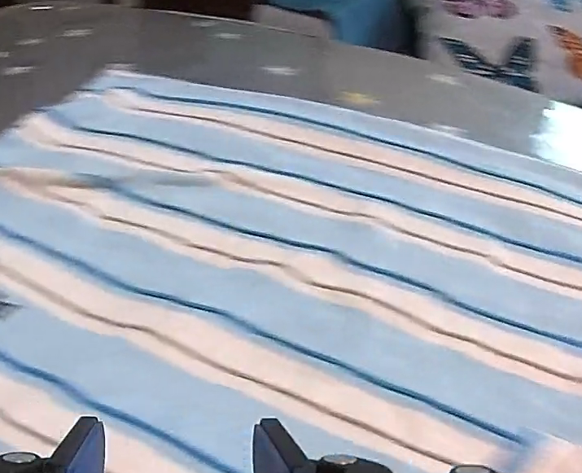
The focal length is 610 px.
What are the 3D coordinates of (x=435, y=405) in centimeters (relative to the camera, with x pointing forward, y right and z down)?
(22.8, 5.9, 6.5)

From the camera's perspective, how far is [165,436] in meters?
0.20

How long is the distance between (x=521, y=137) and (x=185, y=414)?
348 millimetres

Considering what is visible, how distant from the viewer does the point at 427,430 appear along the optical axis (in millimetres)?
217

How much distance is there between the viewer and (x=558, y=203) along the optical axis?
363 millimetres

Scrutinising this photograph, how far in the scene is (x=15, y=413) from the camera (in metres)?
0.20

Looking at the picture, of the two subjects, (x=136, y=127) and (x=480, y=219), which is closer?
(x=480, y=219)

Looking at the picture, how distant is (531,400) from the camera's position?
23.1 centimetres

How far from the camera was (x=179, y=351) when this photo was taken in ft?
0.79

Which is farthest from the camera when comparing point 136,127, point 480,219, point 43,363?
point 136,127

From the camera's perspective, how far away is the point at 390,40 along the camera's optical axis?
152.1cm

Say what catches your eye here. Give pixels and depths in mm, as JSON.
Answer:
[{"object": "garment", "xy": [300, 276], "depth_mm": 287}]

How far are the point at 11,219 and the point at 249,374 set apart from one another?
0.17 metres

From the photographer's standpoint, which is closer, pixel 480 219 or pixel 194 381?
pixel 194 381

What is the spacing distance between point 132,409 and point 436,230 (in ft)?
0.63

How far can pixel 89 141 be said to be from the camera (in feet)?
1.25

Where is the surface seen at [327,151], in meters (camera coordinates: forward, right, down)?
(0.395, 0.025, -0.056)

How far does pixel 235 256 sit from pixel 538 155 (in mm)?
258
